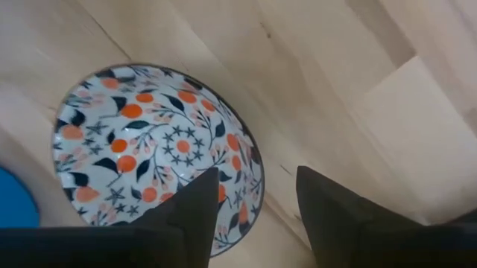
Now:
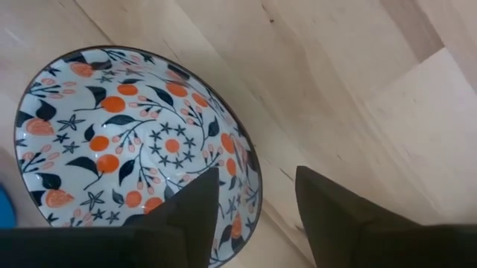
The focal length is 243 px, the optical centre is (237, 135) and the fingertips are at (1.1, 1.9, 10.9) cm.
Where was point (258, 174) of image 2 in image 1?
[261, 166]
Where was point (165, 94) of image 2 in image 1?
[177, 101]
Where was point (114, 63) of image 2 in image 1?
[137, 77]
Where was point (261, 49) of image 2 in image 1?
[259, 59]
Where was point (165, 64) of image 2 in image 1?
[182, 77]
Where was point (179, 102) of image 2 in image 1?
[189, 107]
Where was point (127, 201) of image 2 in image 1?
[144, 196]
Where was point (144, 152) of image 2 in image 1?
[159, 153]
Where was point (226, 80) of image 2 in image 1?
[229, 87]
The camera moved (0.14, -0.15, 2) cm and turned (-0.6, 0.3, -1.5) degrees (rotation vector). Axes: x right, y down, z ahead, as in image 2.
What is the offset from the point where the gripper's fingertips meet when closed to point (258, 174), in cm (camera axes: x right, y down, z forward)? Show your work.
Same point in image 1: (261, 166)
Lens distortion: small
Without the rotation = (261, 166) rotated by (0.6, -0.3, 1.5) degrees = (259, 164)
Shift in y = 164 − 174 = -10 px
Pixels from centre = 164 − 135 = 29 px
Depth = (focal length × move down − pixels from centre × move ahead) / shift = (243 × (-0.15) − 29 × 2) / (-10) = (-36.45 − 58) / (-10) = -94.45 / (-10) = 9.4 cm
Right of the camera = (x − centre x) × depth / focal length = (258 − 237) × 9.4 / 243 = 0.8 cm
Down from the camera = (y − centre y) × depth / focal length = (174 − 135) × 9.4 / 243 = 1.5 cm
Offset = (right, down, depth) − fingertips = (0.8, 1.5, 9.4) − (1.1, 1.9, 10.9) = (-0.3, -0.4, -1.5) cm
Between the fingers? yes
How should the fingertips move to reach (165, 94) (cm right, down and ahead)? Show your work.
Same point in image 1: (177, 101)
Lens distortion: small
Without the rotation = (177, 101) rotated by (0.6, -0.3, 1.5) degrees = (177, 97)
Shift in x = 177 − 165 = 12 px
Pixels from centre = 177 − 237 = -60 px
Depth = (focal length × move right − pixels from centre × move ahead) / shift = (243 × 0.14 − (-60) × 2) / 12 = (34.02 − (-120)) / 12 = 154.02 / 12 = 12.8 cm
Right of the camera = (x − centre x) × depth / focal length = (165 − 237) × 12.8 / 243 = -3.8 cm
Down from the camera = (y − centre y) × depth / focal length = (94 − 135) × 12.8 / 243 = -2.2 cm
Offset = (right, down, depth) − fingertips = (-3.8, -2.2, 12.8) − (1.1, 1.9, 10.9) = (-4.9, -4.1, 1.9) cm
Between the fingers? no
